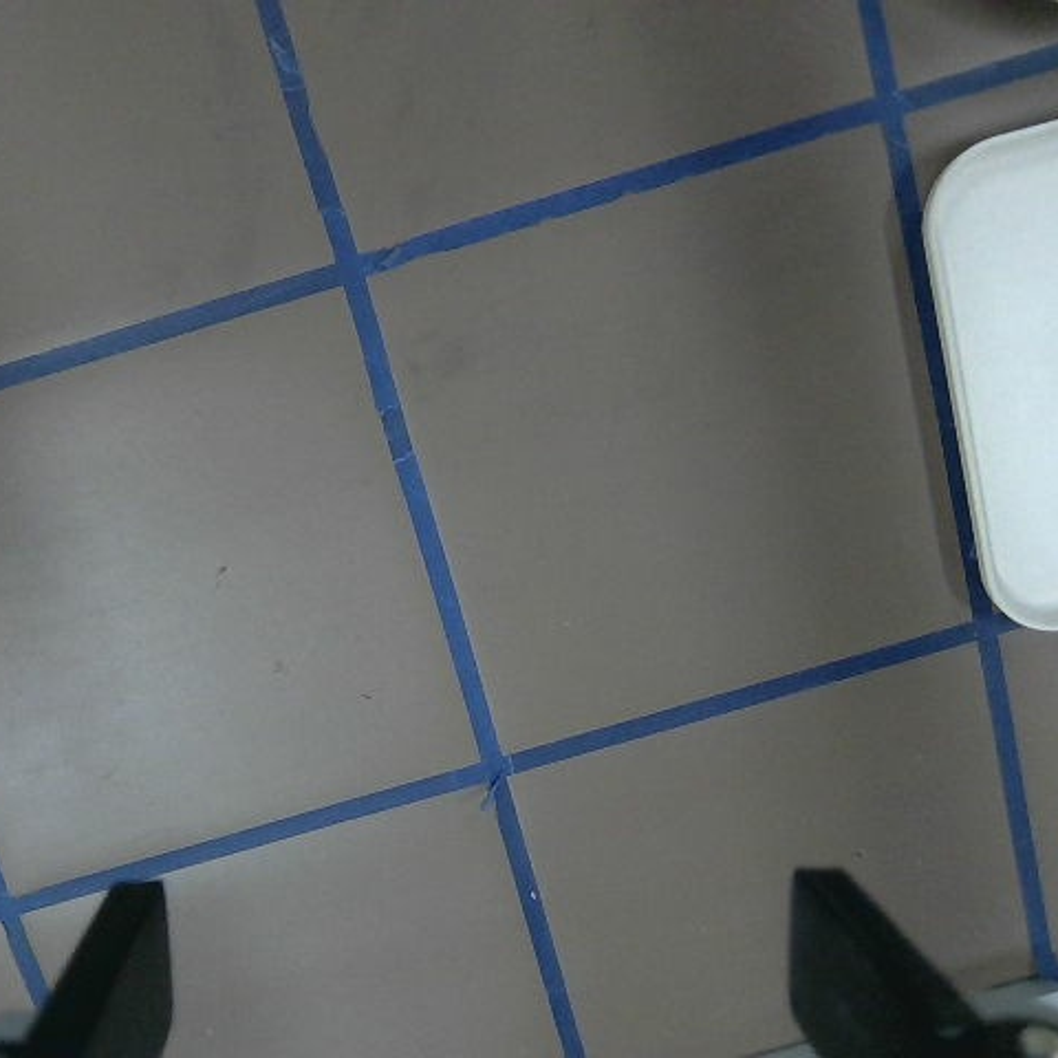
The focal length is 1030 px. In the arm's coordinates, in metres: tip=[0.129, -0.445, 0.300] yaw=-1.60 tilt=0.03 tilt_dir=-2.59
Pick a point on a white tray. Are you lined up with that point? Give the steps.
White tray: pixel (1012, 210)
Where the gripper would land: (414, 565)
Error right in the picture: about 0.261 m
Error up in the picture: about 0.150 m
Picture right, in the arm's axes = (cos(yaw), sin(yaw)) = (cos(-1.60), sin(-1.60)) = (-0.029, -1.000)
Picture up, in the arm's axes = (-sin(yaw), cos(yaw)) = (1.000, -0.029)
Move = error right * picture right + error up * picture up = 0.261 * (-0.029, -1.000) + 0.150 * (1.000, -0.029) = (0.142, -0.265) m
Goal = tip + move = (0.129, -0.445) + (0.142, -0.265) = (0.271, -0.710) m
Distance to move = sqrt(0.142^2 + (-0.265)^2) = 0.301 m
Lined up (within 0.02 m)? 0.301 >= 0.02, so no
